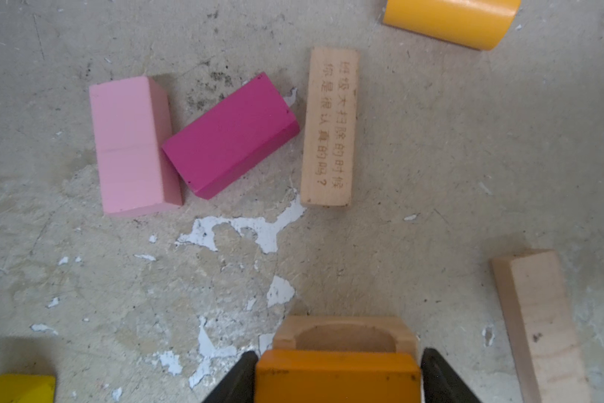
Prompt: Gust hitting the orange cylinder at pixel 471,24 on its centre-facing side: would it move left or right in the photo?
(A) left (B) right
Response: B

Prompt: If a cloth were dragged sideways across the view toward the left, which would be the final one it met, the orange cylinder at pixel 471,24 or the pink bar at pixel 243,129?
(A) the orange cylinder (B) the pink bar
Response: B

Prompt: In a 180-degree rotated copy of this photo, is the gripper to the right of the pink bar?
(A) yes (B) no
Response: B

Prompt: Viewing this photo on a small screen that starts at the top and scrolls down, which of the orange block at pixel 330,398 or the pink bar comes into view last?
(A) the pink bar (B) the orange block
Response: B

